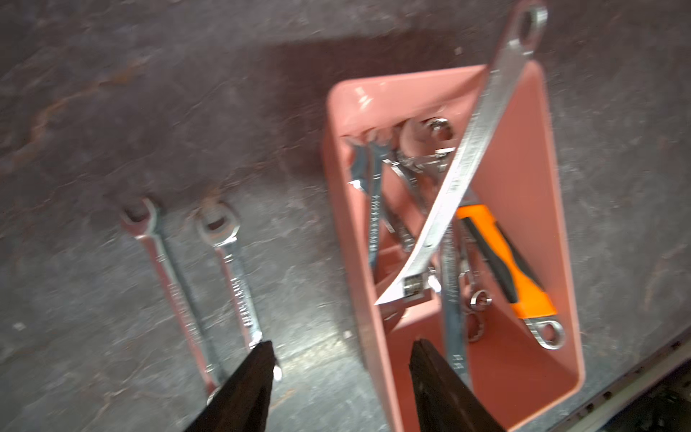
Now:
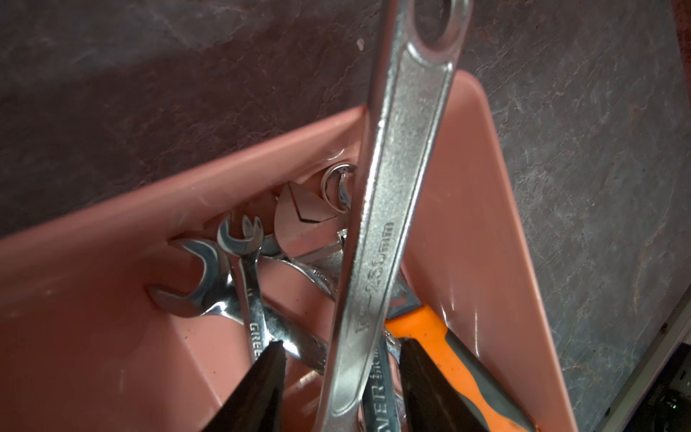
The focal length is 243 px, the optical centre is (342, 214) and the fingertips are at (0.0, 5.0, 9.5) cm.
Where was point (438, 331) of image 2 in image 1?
[489, 218]
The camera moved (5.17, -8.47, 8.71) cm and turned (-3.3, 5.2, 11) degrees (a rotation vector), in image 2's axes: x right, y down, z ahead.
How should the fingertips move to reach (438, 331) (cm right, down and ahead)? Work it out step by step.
Match in image 1: (489, 218)
Lens distortion: small
Without the rotation = (489, 218) rotated by (3.3, -5.2, -11) degrees = (458, 179)
Parallax in y = 179 - 331 = -152 px
Pixels from centre = 179 - 214 = -35 px
Depth = (focal length × move down - pixels from centre × move ahead) / parallax = (243 × (-8.47) - (-35) × 8.71) / (-152) = (-2058.21 - (-304.85)) / (-152) = -1753.36 / (-152) = 11.5 cm
Right of the camera ≈ 4.6 cm
Down from the camera ≈ 5.3 cm
Offset = (right, down, depth) - fingertips = (4.6, 5.3, 11.5) - (0.0, 5.0, 9.5) = (4.6, 0.3, 2.0) cm
Between the fingers? no
